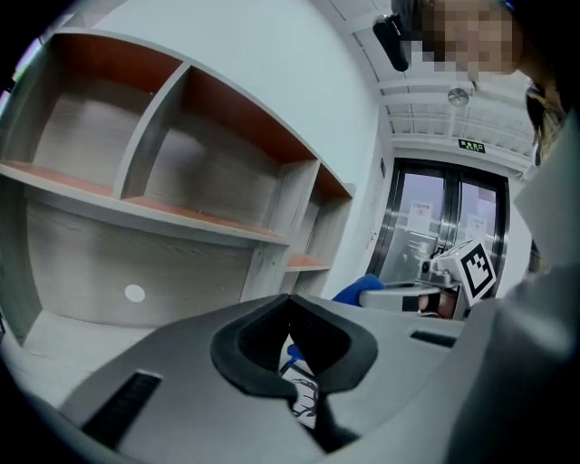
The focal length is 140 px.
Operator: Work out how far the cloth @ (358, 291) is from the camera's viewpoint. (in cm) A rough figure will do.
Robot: 16 cm
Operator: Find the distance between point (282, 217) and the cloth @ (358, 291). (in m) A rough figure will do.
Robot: 0.24 m
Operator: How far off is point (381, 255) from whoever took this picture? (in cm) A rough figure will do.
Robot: 185 cm
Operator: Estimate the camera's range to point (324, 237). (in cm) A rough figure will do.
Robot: 54 cm
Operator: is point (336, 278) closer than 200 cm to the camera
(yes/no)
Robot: Yes
